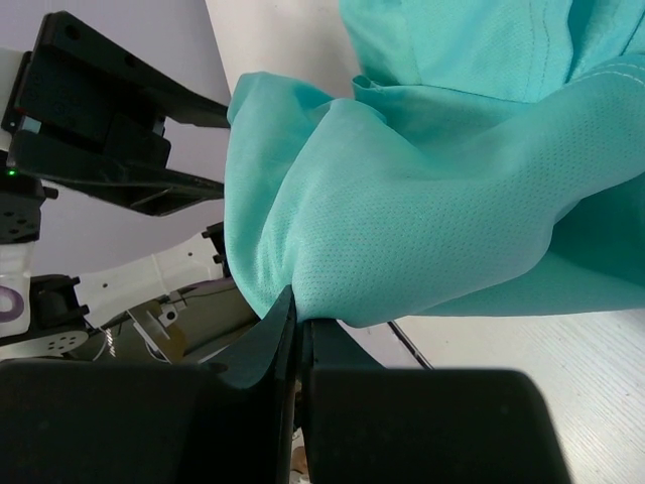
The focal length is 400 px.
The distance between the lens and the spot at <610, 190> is 6.4 inches.
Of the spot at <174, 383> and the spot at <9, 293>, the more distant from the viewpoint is the spot at <9, 293>.
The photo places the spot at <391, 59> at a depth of 9.5 inches.
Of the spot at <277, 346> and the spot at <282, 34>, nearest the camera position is the spot at <277, 346>.
